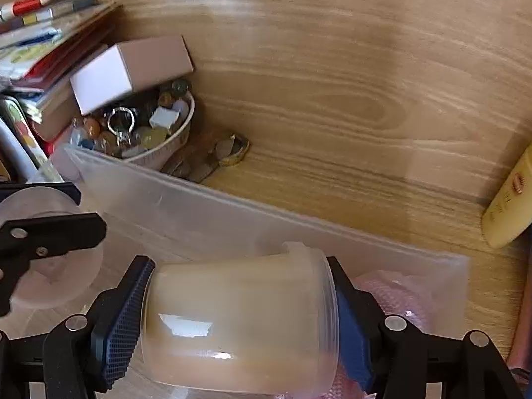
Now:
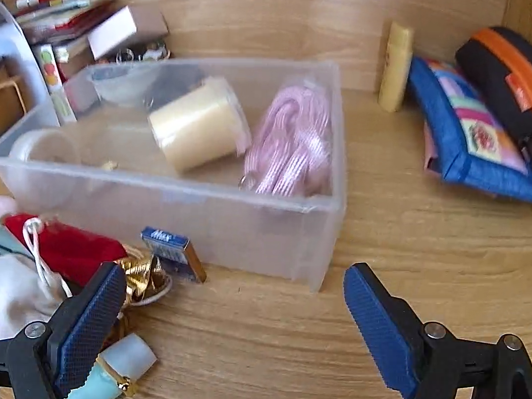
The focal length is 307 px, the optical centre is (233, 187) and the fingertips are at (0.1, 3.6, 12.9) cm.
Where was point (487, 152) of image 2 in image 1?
out of view
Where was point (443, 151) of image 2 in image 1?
out of view
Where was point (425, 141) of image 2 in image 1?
[520, 323]
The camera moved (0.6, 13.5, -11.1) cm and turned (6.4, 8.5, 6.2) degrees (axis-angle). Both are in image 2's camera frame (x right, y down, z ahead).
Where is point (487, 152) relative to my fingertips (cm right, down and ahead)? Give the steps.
Same point in image 1: out of view, so can't triangulate
Depth: about 17.3 cm
Right of the camera: about 19.4 cm
Down from the camera: about -2.7 cm
From the fingertips = (right, down, depth) - fingertips = (19.4, -2.7, 17.3) - (0.1, 3.6, 12.9) = (19.3, -6.3, 4.4) cm
Between the fingers? no
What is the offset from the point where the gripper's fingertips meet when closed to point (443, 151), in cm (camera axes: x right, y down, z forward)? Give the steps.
Same point in image 1: out of view, so can't triangulate
Depth: about 19.1 cm
Right of the camera: about 15.9 cm
Down from the camera: about -2.7 cm
From the fingertips = (right, down, depth) - fingertips = (15.9, -2.7, 19.1) - (0.1, 3.6, 12.9) = (15.8, -6.3, 6.2) cm
Between the fingers? no
